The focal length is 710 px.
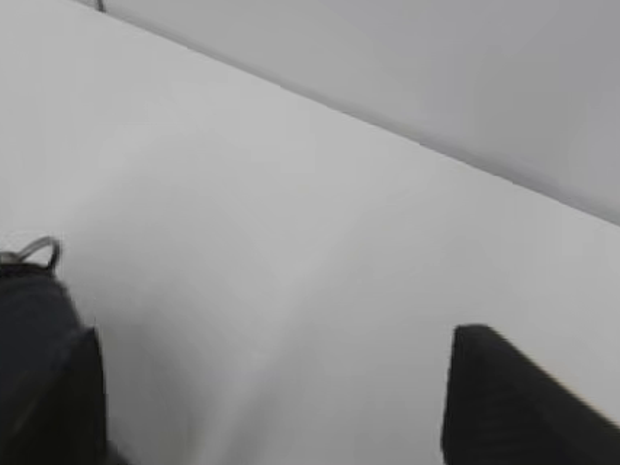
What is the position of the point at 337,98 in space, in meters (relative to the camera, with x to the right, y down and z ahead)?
(0.018, -0.088, 0.465)

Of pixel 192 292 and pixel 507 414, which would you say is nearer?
pixel 507 414

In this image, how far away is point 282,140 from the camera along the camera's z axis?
17.15 inches

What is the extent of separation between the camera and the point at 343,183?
1.371 ft

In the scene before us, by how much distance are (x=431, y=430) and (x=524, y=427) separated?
9.90 inches

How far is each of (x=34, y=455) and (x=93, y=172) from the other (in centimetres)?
34.3

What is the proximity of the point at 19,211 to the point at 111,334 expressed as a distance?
0.097 metres

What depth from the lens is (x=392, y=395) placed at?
0.341 m

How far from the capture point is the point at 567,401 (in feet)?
0.309

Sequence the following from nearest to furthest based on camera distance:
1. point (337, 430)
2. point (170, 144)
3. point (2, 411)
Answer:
1. point (2, 411)
2. point (337, 430)
3. point (170, 144)

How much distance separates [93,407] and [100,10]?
0.465m

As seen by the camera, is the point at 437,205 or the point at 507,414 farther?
the point at 437,205

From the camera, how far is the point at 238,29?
464 millimetres

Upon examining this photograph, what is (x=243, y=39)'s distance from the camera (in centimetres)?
47.0

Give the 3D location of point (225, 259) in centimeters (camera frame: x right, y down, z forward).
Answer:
(-4.5, 1.4, 38.0)

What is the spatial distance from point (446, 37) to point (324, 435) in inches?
8.58

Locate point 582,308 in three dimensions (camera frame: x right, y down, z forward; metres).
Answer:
(0.142, 0.040, 0.378)

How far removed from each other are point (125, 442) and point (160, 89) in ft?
0.757

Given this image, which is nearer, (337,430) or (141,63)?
(337,430)

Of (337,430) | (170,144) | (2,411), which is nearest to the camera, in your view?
(2,411)

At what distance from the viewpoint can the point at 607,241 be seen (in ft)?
1.330

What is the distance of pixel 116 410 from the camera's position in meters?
0.327

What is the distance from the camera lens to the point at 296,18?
0.432 metres
